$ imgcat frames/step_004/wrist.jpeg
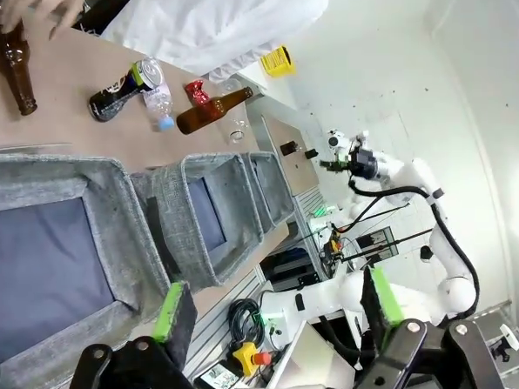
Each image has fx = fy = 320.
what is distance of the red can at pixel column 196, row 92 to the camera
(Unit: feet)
2.7
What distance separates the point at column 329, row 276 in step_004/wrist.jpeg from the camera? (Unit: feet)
6.7
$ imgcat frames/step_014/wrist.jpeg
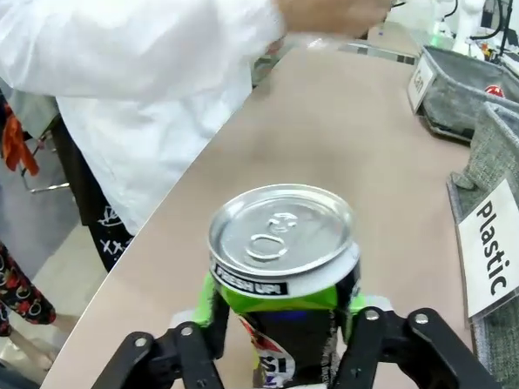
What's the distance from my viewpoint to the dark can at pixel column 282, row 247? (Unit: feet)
0.4
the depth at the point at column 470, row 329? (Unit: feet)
0.6
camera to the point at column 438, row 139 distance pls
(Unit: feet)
1.3
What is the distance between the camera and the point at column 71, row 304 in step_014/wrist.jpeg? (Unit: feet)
3.8
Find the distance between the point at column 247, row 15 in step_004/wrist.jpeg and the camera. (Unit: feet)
2.6
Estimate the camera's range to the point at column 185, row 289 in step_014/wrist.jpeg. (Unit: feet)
0.8
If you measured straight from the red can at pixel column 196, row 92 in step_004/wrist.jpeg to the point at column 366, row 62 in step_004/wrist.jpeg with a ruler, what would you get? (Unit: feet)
9.3
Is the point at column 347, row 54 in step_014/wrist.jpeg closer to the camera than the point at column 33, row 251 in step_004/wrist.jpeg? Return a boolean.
False
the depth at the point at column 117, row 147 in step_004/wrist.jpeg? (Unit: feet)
1.7
